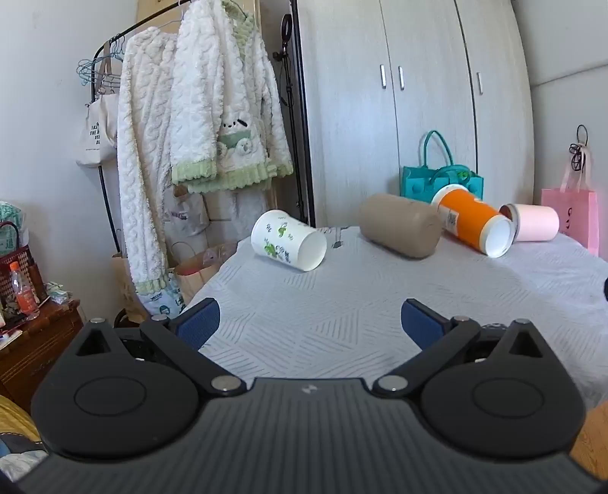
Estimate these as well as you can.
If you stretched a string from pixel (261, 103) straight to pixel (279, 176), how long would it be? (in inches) 11 inches.
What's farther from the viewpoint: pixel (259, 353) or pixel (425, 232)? Pixel (425, 232).
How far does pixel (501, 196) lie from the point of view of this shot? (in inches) 40 inches.
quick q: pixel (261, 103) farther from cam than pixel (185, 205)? No.
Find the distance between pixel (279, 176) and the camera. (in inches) 40 inches.
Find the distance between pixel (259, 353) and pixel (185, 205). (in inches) 45 inches.
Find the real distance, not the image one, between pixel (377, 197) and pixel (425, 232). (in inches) 4 inches.
